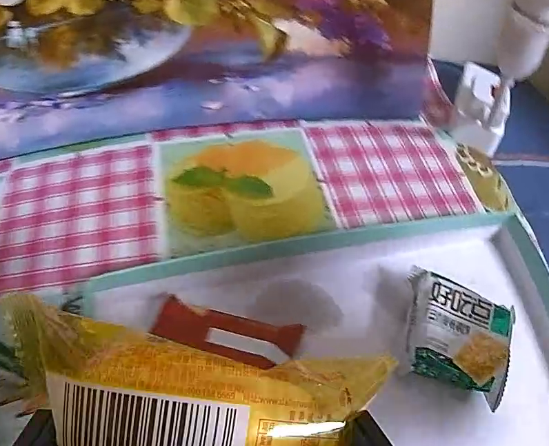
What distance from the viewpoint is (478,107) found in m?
0.332

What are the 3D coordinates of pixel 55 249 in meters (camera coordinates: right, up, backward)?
(-0.147, -0.014, -0.258)

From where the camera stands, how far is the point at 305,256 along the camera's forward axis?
0.825 feet

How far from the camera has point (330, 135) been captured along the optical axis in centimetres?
34.5

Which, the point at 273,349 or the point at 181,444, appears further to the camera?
the point at 273,349

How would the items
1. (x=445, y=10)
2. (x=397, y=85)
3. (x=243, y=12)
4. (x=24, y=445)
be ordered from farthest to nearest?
(x=445, y=10), (x=397, y=85), (x=243, y=12), (x=24, y=445)

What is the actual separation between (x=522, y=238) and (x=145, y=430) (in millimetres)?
280

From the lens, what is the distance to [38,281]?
0.243 meters

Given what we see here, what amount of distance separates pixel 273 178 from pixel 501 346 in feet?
0.627

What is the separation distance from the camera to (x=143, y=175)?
304 mm

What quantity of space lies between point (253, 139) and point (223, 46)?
0.078 m

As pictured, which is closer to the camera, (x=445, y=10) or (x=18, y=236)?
(x=18, y=236)

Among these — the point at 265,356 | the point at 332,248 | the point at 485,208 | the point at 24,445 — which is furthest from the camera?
the point at 485,208

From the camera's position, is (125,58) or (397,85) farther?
(397,85)

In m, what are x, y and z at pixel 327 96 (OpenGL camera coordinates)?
(0.047, 0.107, -0.344)

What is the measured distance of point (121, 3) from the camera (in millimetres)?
264

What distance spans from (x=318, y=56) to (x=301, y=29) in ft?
0.085

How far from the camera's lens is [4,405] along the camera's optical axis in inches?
7.51

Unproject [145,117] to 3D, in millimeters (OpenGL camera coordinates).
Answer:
(-99, 88, -323)

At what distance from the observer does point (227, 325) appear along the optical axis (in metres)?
0.208

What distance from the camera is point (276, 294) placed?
248 millimetres

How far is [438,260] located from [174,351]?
222mm

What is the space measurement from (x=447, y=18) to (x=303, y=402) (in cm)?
47.4
